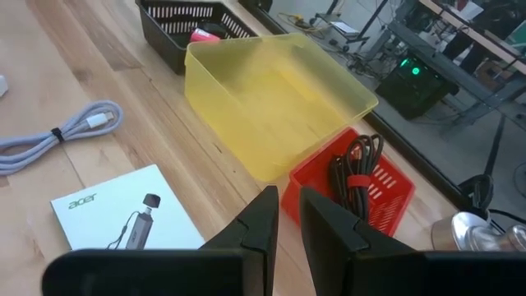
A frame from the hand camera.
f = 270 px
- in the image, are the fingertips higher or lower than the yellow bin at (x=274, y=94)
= Lower
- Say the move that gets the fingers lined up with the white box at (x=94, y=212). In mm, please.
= left by 143, down by 63
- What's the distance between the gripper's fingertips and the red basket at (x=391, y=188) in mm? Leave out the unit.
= 287
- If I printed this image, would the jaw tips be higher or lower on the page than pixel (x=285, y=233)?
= Higher
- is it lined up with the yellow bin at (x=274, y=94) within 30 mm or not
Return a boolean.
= True
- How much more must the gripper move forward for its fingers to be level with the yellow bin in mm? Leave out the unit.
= 348
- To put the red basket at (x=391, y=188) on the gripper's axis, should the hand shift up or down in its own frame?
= down
